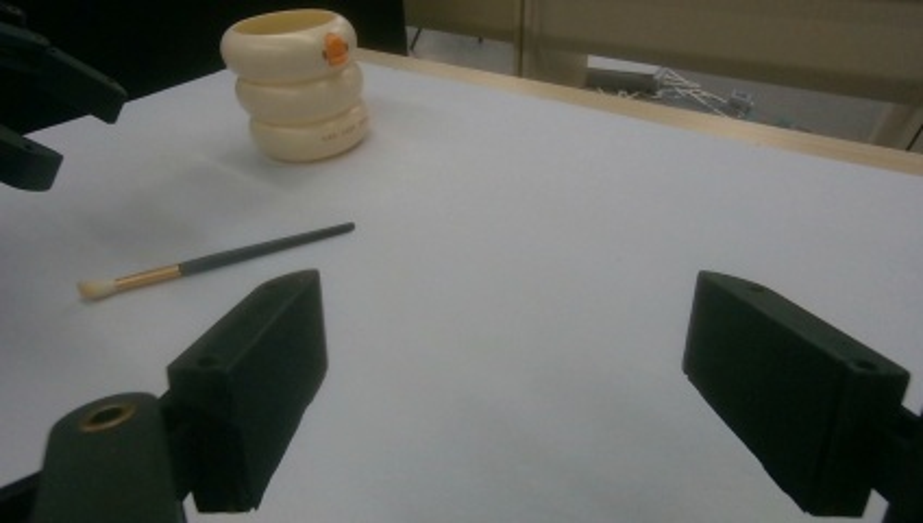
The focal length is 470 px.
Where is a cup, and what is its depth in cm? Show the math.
Pixel: (286, 49)
Opposite edges: (238, 95), (359, 76)
Apparent size = √((359 - 238)² + (95 - 76)²) = 122 px
Actual size ≈ 9.5 cm
Distance = focal length · actual size / apparent size = 470 · 9.5 / 122 = 36.6 cm
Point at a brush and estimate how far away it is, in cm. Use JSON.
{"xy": [96, 288], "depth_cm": 27.4}
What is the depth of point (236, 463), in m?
0.066
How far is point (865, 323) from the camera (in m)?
0.236
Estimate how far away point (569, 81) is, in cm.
209.7
